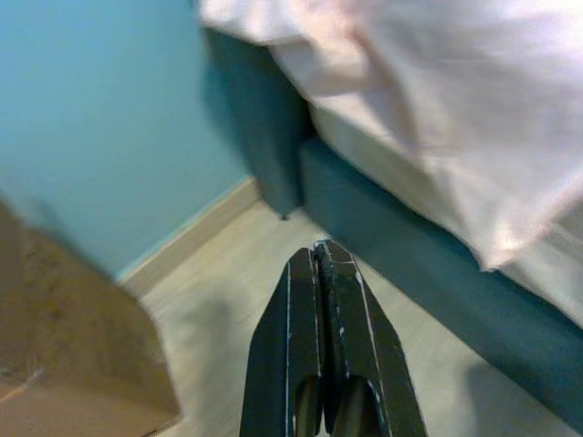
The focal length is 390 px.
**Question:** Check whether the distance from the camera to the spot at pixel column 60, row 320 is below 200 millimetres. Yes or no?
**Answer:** No

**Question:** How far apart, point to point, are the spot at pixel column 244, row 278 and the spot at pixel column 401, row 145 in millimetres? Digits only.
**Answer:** 465

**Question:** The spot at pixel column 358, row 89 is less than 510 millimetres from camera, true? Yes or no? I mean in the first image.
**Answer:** Yes

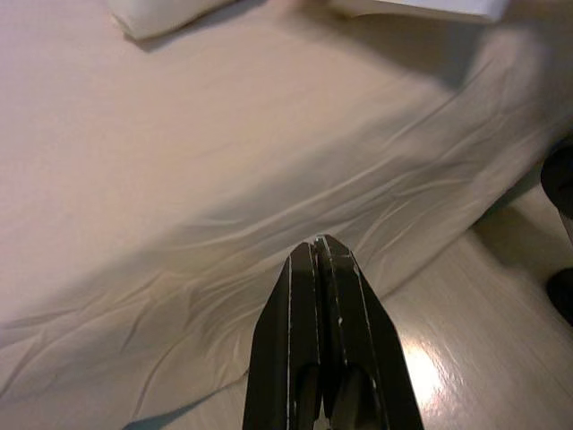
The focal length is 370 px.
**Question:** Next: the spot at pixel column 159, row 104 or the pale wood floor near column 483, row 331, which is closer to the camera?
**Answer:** spot at pixel column 159, row 104

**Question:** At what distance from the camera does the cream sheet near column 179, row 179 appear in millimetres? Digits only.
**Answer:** 229

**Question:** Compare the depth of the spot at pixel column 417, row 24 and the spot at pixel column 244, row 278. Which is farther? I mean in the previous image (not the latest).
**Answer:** spot at pixel column 244, row 278

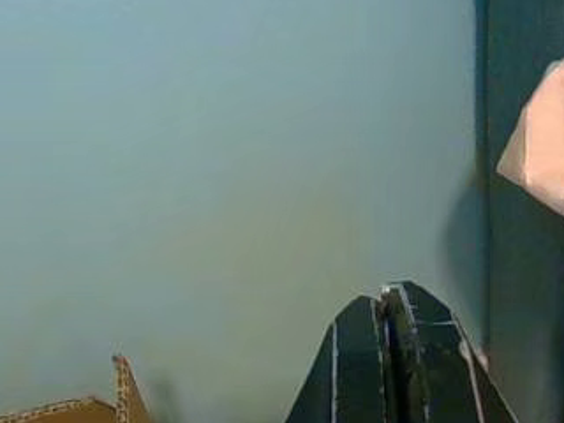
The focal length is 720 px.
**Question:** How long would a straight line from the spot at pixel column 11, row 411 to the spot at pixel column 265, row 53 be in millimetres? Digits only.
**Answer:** 302

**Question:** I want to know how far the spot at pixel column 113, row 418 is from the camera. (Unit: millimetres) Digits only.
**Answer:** 417

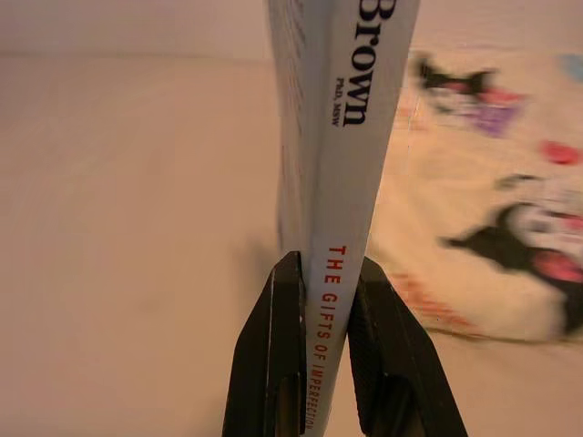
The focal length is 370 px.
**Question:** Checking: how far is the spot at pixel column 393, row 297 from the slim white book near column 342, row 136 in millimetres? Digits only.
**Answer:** 38

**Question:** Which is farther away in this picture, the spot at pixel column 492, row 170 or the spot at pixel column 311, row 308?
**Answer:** spot at pixel column 492, row 170

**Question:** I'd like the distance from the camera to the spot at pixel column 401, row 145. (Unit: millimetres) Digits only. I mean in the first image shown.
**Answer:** 331

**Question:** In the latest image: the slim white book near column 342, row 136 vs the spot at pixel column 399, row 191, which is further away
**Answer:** spot at pixel column 399, row 191

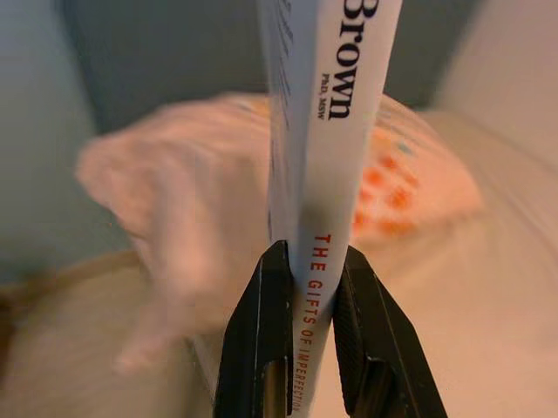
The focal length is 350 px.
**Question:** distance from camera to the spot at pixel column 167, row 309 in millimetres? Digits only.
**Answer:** 415

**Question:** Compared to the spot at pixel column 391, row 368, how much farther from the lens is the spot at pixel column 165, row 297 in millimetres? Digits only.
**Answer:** 362

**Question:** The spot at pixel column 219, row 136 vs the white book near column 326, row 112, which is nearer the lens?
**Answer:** white book near column 326, row 112

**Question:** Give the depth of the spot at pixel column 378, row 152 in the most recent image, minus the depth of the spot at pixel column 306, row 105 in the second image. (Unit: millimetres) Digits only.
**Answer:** 339

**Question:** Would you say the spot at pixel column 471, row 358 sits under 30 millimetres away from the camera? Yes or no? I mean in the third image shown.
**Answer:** No

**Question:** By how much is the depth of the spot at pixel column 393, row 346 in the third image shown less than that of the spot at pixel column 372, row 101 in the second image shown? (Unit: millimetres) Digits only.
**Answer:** 145

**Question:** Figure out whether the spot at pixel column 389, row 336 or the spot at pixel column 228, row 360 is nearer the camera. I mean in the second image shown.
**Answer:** spot at pixel column 389, row 336

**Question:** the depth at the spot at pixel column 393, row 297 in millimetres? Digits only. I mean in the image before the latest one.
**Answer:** 80

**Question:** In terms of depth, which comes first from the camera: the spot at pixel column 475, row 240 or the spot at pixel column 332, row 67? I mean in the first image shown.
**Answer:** spot at pixel column 475, row 240

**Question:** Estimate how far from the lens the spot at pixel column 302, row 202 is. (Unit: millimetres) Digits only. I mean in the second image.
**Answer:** 241

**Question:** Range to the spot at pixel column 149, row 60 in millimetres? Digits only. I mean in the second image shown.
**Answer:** 278

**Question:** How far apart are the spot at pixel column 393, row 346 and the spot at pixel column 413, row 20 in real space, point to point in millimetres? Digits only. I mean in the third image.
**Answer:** 389

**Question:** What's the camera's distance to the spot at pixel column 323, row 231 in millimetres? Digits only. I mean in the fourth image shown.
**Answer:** 71

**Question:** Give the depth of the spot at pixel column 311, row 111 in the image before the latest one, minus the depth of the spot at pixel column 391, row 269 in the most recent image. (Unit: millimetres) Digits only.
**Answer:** -502

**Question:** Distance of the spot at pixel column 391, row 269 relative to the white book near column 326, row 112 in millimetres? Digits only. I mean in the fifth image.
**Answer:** 545

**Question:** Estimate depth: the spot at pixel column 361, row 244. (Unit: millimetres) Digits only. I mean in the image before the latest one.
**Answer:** 73

